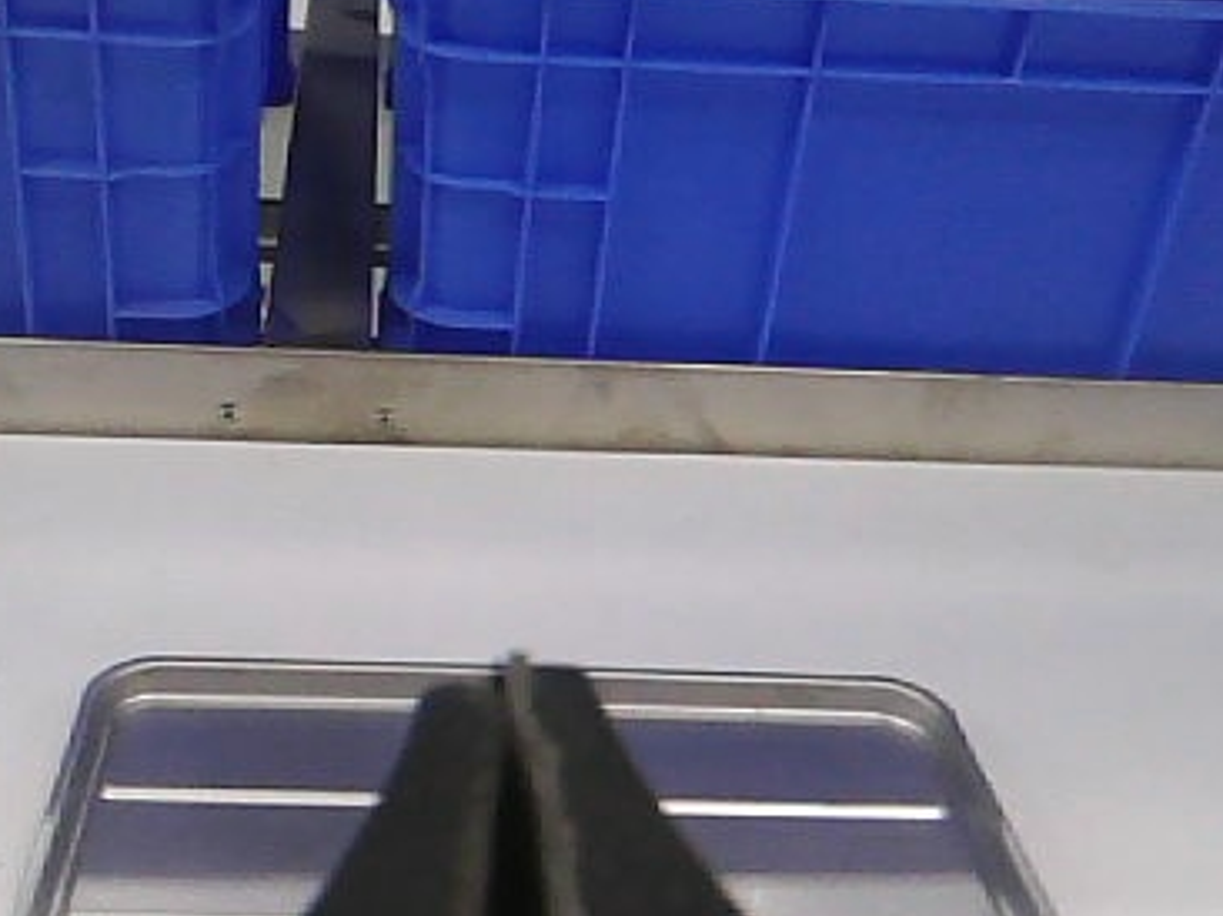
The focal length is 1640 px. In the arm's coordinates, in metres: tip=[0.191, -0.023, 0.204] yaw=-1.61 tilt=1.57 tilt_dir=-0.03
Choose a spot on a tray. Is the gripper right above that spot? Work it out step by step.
Tray: at (817, 877)
Spot straight below the gripper: below the image
Offset right in the image ≈ 0.088 m
Offset up in the image ≈ 0.234 m
Image right, in the arm's axes = (cos(yaw), sin(yaw)) = (cos(-1.61), sin(-1.61)) = (-0.039, -0.999)
Image up, in the arm's axes = (-sin(yaw), cos(yaw)) = (0.999, -0.039)
Move = offset right · image right + offset up · image up = 0.088 · (-0.039, -0.999) + 0.234 · (0.999, -0.039) = (0.230, -0.097) m
New position = tip + move = (0.191, -0.023) + (0.230, -0.097) = (0.421, -0.120) m
Length of the move = √(0.230² + (-0.097)²) = 0.250 m
Lined up (within 0.02 m)? 0.250 ≥ 0.02, so no
